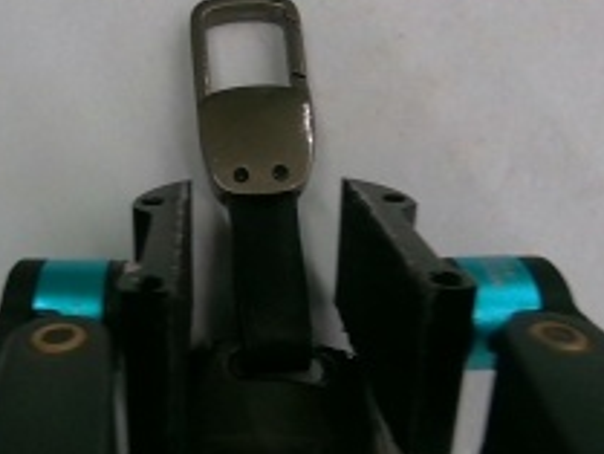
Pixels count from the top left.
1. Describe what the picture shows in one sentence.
A robot gripper with black jaws and teal parts is positioned around a black strap with a dark metal clip, lying on a pale surface.
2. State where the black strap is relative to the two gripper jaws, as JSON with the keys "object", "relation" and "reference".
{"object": "black strap", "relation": "between", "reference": "gripper jaws"}
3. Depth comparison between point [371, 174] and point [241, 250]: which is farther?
Point [371, 174]
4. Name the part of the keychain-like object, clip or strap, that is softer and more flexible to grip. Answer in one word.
Strap
